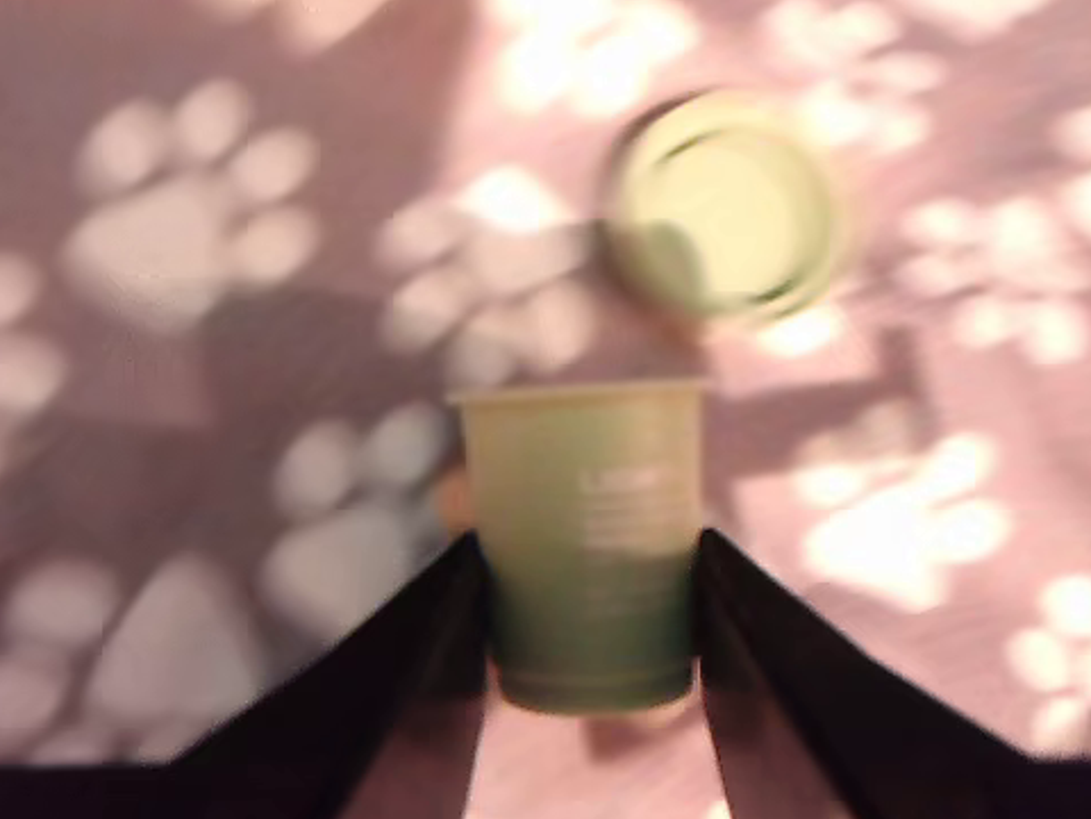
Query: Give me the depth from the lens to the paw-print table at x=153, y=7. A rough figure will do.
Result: ~14 centimetres.
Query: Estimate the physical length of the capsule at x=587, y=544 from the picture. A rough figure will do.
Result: ~4 centimetres.
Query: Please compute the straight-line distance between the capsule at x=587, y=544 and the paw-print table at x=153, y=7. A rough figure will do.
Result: ~10 centimetres.
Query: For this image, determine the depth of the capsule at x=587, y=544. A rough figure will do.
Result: ~11 centimetres.
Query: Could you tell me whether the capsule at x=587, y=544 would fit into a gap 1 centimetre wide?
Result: No.
